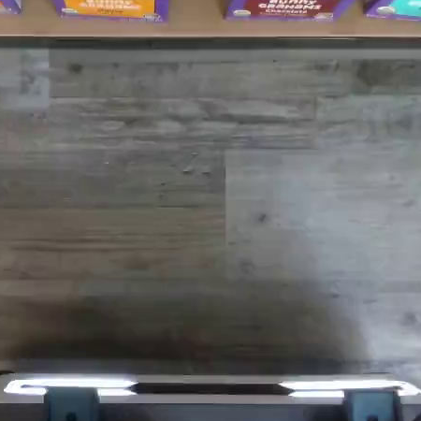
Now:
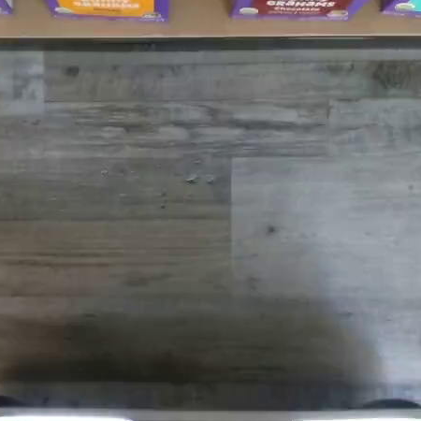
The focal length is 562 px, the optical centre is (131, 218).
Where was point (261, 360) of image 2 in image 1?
[253, 339]
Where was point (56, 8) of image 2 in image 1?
[63, 9]
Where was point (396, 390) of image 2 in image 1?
[379, 366]
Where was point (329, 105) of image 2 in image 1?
[317, 101]
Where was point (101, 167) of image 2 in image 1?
[103, 159]
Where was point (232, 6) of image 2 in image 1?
[226, 8]
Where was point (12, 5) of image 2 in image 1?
[21, 5]
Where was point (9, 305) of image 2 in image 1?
[17, 288]
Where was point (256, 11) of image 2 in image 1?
[249, 13]
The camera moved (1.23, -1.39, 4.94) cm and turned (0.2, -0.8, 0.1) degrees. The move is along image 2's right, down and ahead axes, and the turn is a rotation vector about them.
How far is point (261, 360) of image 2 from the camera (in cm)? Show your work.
Same point in image 1: (253, 339)
Lens distortion: small
With the camera's turn undone = (253, 339) rotated by (-0.2, 0.8, -0.1) degrees = (262, 341)
Parallax in y = 341 - 360 = -19 px
Pixels from centre = 341 - 218 = 123 px
Depth = (focal length * move down - pixels from centre * move ahead) / parallax = (562 * (-1.39) - 123 * 4.94) / (-19) = (-781.18 - 607.62) / (-19) = -1388.8 / (-19) = 73.1 cm
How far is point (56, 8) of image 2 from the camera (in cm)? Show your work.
Same point in image 1: (63, 9)
Lens distortion: small
With the camera's turn undone = (63, 9) rotated by (-0.2, 0.8, -0.1) degrees = (71, 12)
Parallax in x = 71 - 56 = 15 px
Pixels from centre = 71 - 131 = -60 px
Depth = (focal length * move right - pixels from centre * move ahead) / parallax = (562 * 1.23 - (-60) * 4.94) / 15 = (691.26 - (-296.4)) / 15 = 987.66 / 15 = 65.8 cm
